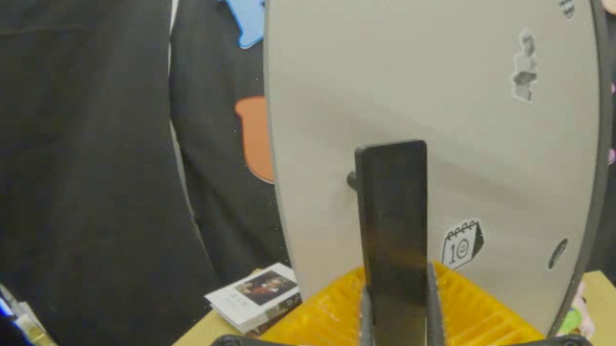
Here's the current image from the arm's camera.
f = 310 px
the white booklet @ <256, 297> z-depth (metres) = 0.682
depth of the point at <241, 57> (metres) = 0.957
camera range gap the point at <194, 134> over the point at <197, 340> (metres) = 0.387
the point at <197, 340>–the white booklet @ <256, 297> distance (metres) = 0.244
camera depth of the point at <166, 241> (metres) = 0.992
